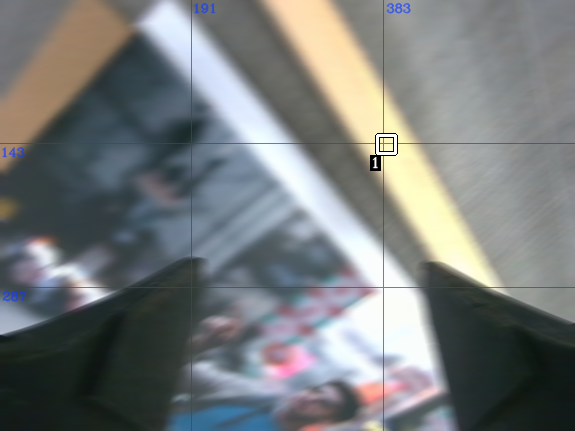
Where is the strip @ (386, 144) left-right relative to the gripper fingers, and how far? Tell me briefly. 1.3 inches right, more or less.
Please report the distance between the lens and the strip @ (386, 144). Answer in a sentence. It's about 7.0 inches away.
